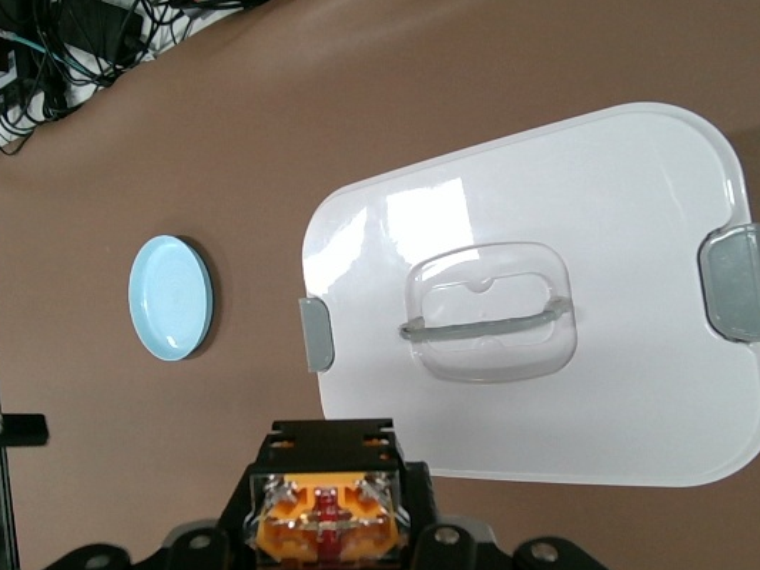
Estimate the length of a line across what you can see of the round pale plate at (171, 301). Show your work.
True size ≈ 18.1 cm
Edges: (170, 237), (170, 359)
Size in pixels = 359 − 237 = 122 px
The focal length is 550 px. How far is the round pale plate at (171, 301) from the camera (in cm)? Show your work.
Depth = focal length × true size / size in pixels = 550 × 18.1 / 122 = 81.6 cm
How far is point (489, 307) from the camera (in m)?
0.391
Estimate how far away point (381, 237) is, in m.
0.437
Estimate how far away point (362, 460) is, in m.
0.127
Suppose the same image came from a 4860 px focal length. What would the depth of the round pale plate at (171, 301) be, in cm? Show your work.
Depth = focal length × true size / size in pixels = 4860 × 18.1 / 122 = 721.0 cm
